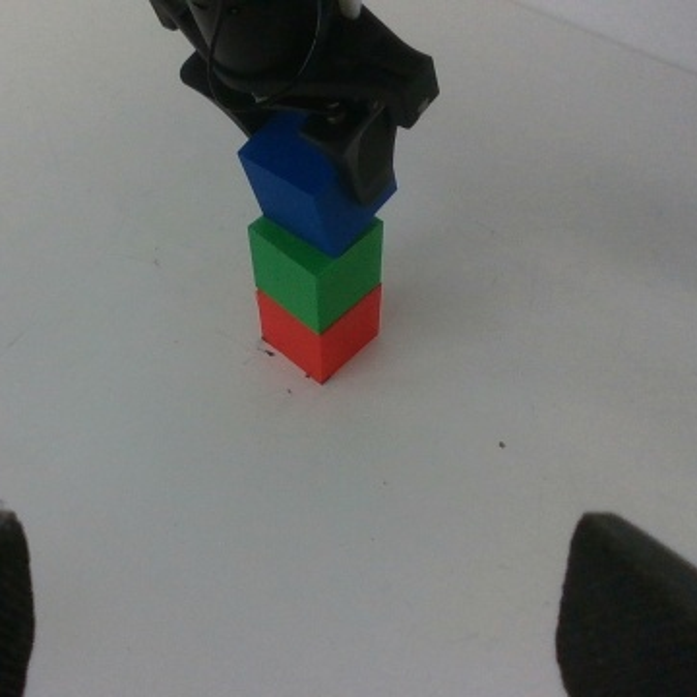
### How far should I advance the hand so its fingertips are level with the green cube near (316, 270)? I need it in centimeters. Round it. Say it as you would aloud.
Thirty-one centimetres

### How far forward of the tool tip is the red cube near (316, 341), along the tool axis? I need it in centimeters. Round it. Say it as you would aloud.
Thirty-four centimetres

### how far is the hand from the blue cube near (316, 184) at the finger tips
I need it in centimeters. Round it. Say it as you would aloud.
Twenty-eight centimetres

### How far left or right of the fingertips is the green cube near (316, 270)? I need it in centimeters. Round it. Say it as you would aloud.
Three centimetres right

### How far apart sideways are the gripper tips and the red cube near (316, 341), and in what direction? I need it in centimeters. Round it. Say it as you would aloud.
Three centimetres right

